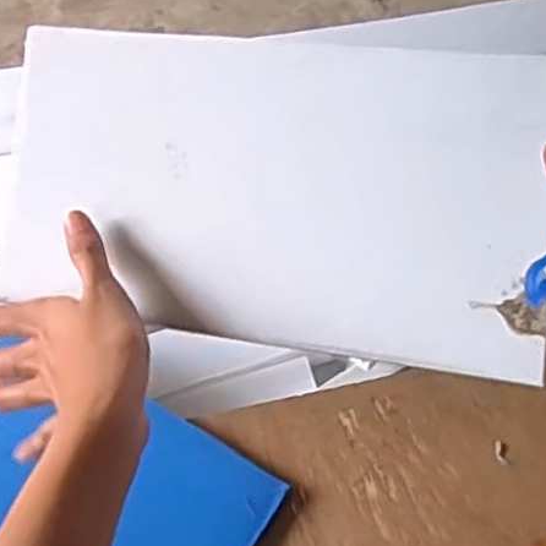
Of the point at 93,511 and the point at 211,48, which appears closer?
the point at 93,511

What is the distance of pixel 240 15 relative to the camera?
1144 millimetres

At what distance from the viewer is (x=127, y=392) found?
0.358 m

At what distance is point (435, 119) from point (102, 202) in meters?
0.177

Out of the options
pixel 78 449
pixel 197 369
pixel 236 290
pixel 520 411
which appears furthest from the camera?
pixel 197 369

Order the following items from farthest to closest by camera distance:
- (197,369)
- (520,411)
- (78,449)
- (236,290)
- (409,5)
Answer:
1. (409,5)
2. (197,369)
3. (520,411)
4. (236,290)
5. (78,449)

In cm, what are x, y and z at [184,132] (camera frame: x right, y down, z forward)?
(-4.6, -7.4, 42.9)

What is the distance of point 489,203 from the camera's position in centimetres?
38.6

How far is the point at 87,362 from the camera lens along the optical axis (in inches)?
14.47

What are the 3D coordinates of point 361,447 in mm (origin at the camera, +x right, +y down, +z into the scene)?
(72, 139, 677)

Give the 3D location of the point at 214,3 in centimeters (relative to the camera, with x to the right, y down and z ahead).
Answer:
(-8.4, -38.9, 116.3)

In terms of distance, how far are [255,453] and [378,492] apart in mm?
102

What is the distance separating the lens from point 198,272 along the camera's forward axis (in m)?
0.422

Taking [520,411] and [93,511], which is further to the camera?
[520,411]

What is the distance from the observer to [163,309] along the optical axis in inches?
16.55

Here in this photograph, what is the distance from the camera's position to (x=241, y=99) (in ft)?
1.391

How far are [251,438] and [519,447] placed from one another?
0.708ft

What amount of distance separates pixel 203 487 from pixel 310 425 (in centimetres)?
10.0

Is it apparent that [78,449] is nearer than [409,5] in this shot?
Yes

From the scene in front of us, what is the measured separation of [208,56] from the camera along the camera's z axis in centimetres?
42.6

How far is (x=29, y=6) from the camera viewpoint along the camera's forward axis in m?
1.192

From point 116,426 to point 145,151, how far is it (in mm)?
151

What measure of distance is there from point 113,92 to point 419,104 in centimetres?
16.1
